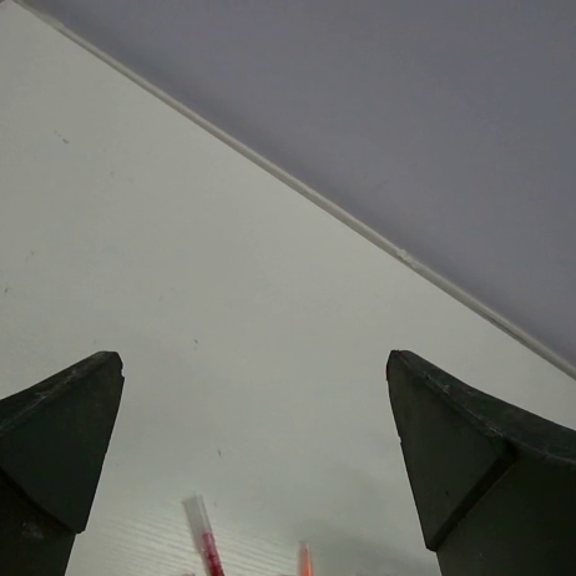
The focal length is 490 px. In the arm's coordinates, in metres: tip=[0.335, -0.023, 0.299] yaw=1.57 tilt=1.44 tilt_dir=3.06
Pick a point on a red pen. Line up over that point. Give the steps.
Red pen: pixel (196, 508)
Spot straight below the gripper: (62, 495)
Offset right in the image ≈ 0.109 m
Offset up in the image ≈ -0.001 m
Image right, in the arm's axes = (cos(yaw), sin(yaw)) = (cos(1.57), sin(1.57)) = (0.001, 1.000)
Image up, in the arm's axes = (-sin(yaw), cos(yaw)) = (-1.000, 0.001)
Move = offset right × image right + offset up × image up = 0.109 × (0.001, 1.000) + (-0.001) × (-1.000, 0.001) = (0.001, 0.109) m
New position = tip + move = (0.335, -0.023) + (0.001, 0.109) = (0.336, 0.086) m
Length of the move = √(0.001² + 0.109²) = 0.109 m
Lined up before moving (within 0.02 m)? 0.109 ≥ 0.02, so no
